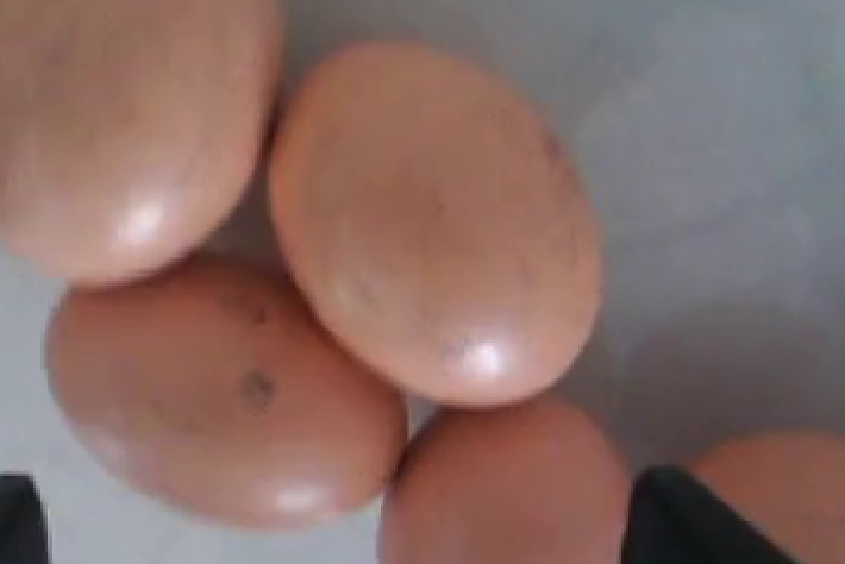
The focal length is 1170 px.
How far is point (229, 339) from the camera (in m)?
0.164
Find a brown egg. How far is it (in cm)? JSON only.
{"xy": [436, 227], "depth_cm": 14.5}
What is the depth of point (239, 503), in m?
0.165
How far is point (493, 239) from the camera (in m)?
0.145
